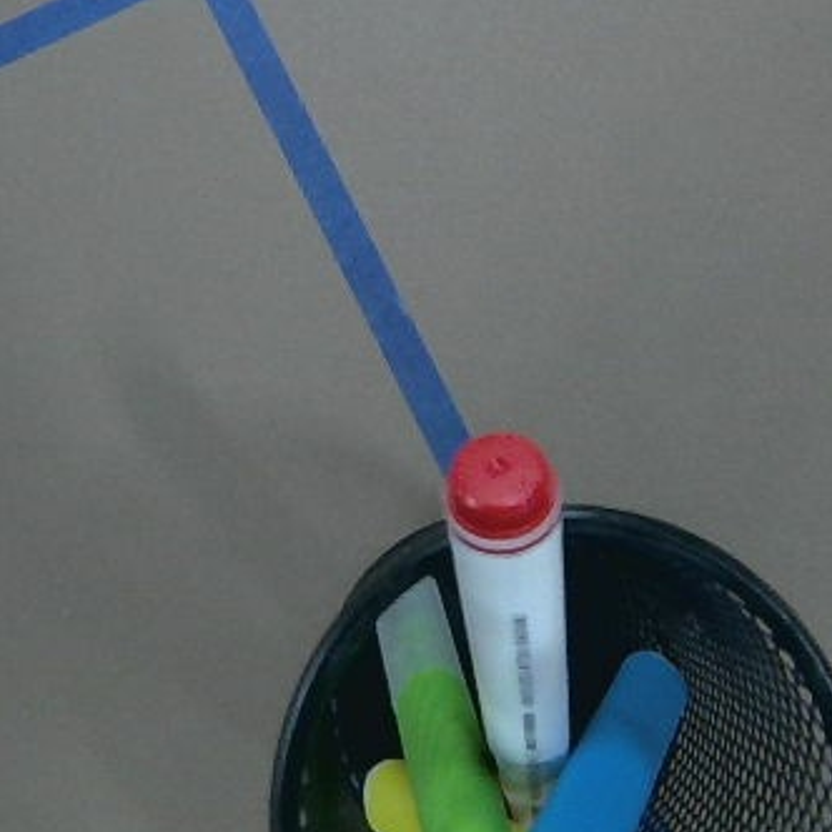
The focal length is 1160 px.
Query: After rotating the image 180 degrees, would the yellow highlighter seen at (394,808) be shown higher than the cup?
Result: Yes.
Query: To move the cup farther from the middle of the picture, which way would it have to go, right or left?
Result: Right.
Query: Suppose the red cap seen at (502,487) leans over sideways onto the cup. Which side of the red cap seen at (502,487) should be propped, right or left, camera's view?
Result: Right.
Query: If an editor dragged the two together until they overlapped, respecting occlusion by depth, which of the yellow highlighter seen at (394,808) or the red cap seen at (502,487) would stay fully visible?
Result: The red cap.
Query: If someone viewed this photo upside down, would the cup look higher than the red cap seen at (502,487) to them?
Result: Yes.
